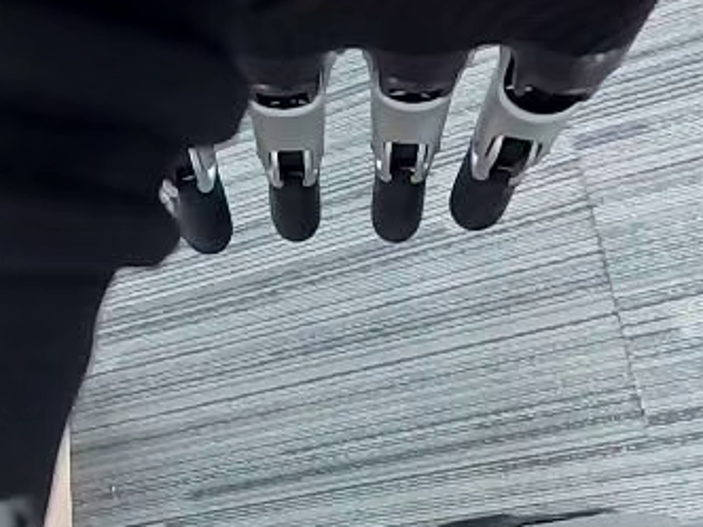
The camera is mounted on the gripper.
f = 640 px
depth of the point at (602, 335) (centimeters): 63.1
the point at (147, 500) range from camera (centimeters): 66.0
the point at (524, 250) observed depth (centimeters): 68.6
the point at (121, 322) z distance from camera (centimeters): 76.5
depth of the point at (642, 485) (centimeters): 56.3
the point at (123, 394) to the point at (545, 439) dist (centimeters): 46.9
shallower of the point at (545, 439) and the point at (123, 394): point at (545, 439)
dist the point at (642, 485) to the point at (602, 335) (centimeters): 14.5
